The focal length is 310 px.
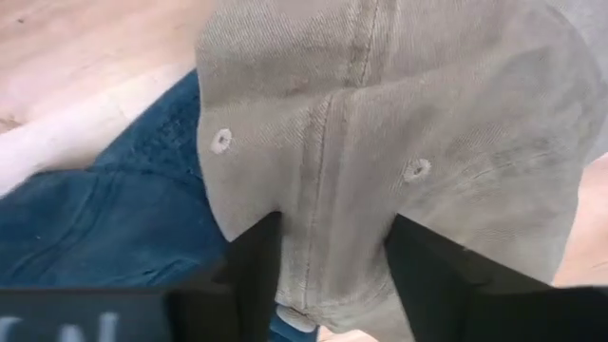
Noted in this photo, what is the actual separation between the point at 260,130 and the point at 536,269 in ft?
0.398

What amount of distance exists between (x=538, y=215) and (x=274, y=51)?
11.4 cm

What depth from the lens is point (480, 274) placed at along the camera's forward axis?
6.3 centimetres

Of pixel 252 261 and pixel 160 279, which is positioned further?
pixel 160 279

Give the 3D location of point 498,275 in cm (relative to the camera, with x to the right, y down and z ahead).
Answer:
(3.9, 2.1, 6.3)

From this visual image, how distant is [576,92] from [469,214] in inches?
2.24

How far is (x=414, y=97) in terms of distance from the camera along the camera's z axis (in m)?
0.091

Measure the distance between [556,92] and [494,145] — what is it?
0.096 feet

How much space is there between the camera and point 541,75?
10.2cm

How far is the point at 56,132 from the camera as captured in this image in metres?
0.152

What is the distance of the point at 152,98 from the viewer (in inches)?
5.87

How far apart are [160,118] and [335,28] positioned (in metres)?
0.086

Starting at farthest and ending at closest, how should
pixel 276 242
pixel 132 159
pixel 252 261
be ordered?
pixel 132 159, pixel 276 242, pixel 252 261

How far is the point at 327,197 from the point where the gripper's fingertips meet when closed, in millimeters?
20

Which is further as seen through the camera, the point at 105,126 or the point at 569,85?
the point at 105,126

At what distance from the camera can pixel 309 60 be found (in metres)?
0.098

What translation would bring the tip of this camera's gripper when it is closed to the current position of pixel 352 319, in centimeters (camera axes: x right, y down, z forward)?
(0.7, 3.4, 0.3)

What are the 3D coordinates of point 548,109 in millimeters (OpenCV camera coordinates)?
(84, -22, 105)

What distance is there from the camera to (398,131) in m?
0.091

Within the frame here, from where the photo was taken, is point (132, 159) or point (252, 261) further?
point (132, 159)

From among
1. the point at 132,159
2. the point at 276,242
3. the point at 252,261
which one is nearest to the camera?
the point at 252,261

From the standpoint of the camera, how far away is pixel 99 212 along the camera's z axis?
13.5 cm

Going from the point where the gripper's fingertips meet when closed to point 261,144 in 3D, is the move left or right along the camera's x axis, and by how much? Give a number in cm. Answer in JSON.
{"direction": "left", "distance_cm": 2.4}

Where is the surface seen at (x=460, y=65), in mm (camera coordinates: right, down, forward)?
(48, -34, 96)

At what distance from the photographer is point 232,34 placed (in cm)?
10.0

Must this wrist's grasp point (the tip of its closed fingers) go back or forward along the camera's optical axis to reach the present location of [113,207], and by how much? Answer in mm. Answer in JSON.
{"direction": "forward", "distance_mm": 26}

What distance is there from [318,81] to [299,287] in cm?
7.0
